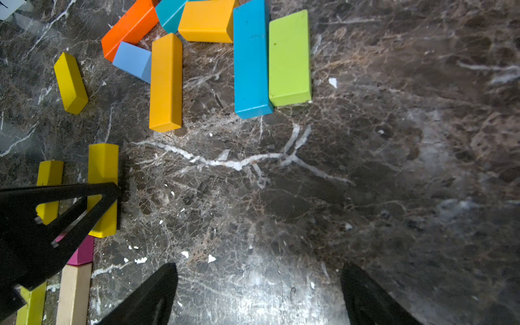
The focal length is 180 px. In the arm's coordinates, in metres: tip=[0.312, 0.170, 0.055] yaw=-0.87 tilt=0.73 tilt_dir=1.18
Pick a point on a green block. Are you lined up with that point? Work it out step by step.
Green block: at (289, 45)
Where the gripper would land, going straight down: (281, 250)
Offset right in the image: about 0.014 m
Offset up in the image: about 0.142 m
Image right, in the arm's axes = (cos(yaw), sin(yaw)) = (cos(-0.87), sin(-0.87)) = (0.645, -0.764)
Image up, in the arm's axes = (-sin(yaw), cos(yaw)) = (0.764, 0.645)
Move = offset right * image right + offset up * image up = 0.014 * (0.645, -0.764) + 0.142 * (0.764, 0.645) = (0.118, 0.081) m
Goal = tip + move = (0.312, 0.170) + (0.118, 0.081) = (0.430, 0.251) m
Length of the move = sqrt(0.118^2 + 0.081^2) = 0.143 m
Lined up (within 0.02 m)? 0.143 >= 0.02, so no
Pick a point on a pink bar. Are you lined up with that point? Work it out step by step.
Pink bar: at (82, 257)
Where the gripper would land, going straight down: (281, 250)
Offset right in the image: about -0.228 m
Offset up in the image: about -0.028 m
Image right, in the arm's axes = (cos(yaw), sin(yaw)) = (cos(-0.87), sin(-0.87)) = (0.645, -0.764)
Image up, in the arm's axes = (-sin(yaw), cos(yaw)) = (0.764, 0.645)
Move = offset right * image right + offset up * image up = -0.228 * (0.645, -0.764) + (-0.028) * (0.764, 0.645) = (-0.168, 0.156) m
Goal = tip + move = (0.312, 0.170) + (-0.168, 0.156) = (0.144, 0.326) m
Length of the move = sqrt((-0.168)^2 + 0.156^2) = 0.229 m
Lined up (within 0.02 m)? 0.229 >= 0.02, so no
